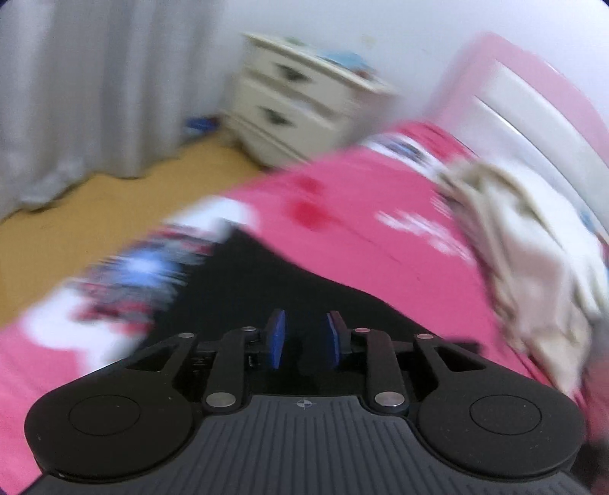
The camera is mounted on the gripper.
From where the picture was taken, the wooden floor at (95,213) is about 0.74 m away.
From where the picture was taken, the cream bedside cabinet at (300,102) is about 0.89 m away.
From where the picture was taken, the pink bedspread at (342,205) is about 0.35 m away.
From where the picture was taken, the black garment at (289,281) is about 0.24 m away.
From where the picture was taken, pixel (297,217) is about 0.30 m away.
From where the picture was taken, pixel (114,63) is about 0.58 m away.
